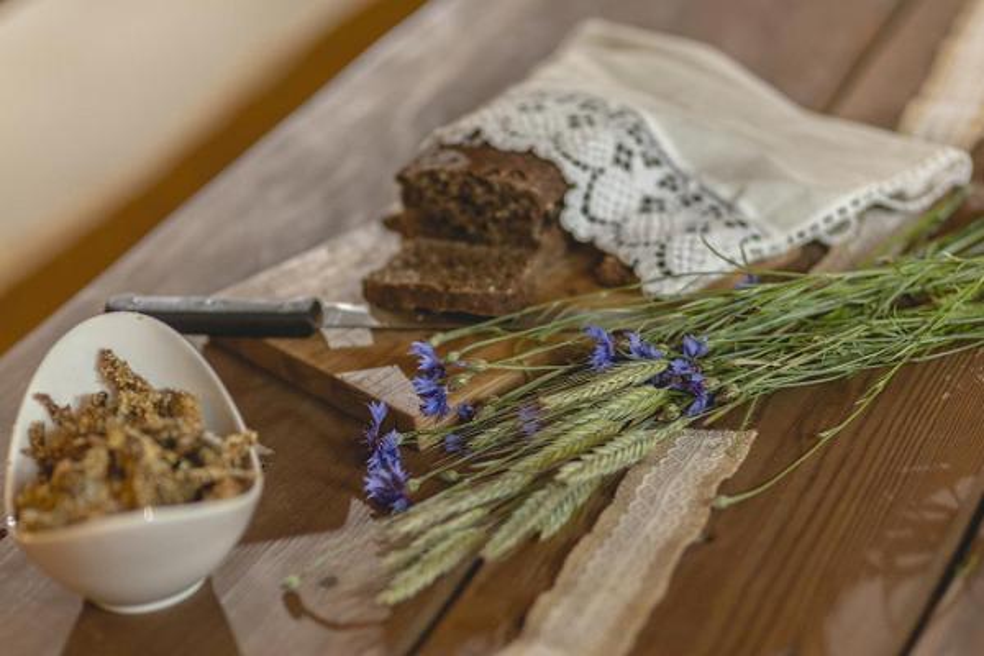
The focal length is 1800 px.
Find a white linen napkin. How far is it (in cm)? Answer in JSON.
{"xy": [701, 158], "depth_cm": 118.4}
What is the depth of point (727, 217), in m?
1.145
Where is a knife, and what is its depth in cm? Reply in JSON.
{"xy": [263, 317], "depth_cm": 102.3}
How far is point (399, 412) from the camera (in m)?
0.984
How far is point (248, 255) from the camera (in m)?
1.212
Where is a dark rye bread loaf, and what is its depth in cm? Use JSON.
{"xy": [461, 276], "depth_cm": 108.5}
